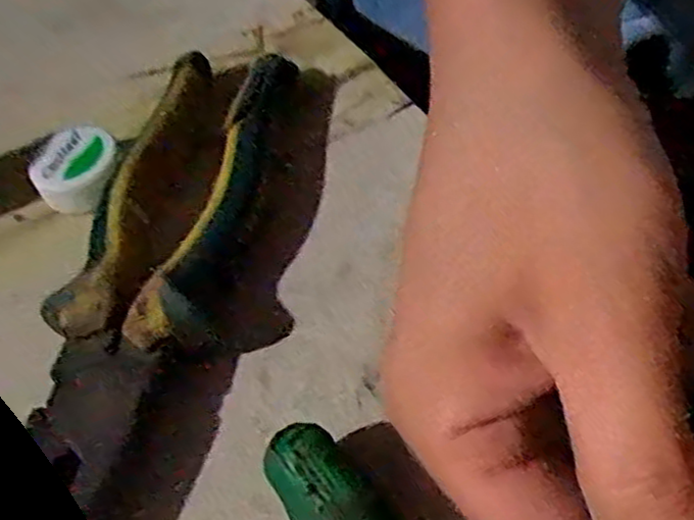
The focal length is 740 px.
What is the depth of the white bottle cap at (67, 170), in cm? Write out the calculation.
Edge pixels: (27, 170), (113, 170)
Physical size ≈ 3.1 cm
Apparent size = 113 - 27 = 86 px
Depth = focal length * physical size / apparent size = 740 * 3.1 / 86 = 26.7 cm
